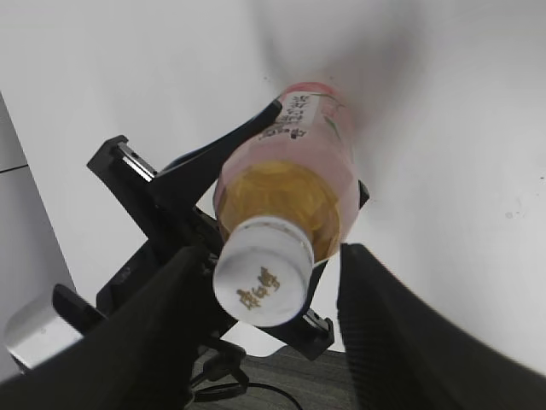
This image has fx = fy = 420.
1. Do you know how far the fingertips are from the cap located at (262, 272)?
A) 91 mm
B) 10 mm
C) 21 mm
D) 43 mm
B
